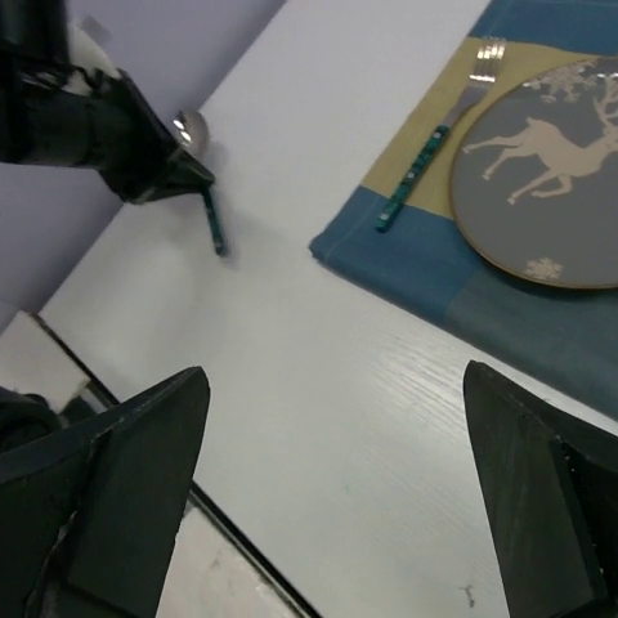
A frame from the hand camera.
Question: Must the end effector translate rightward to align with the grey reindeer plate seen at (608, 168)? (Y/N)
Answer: Y

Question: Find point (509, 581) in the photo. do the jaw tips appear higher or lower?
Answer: higher

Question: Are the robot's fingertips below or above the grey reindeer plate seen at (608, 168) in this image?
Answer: below

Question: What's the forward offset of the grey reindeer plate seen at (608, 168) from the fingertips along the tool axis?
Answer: around 250 millimetres

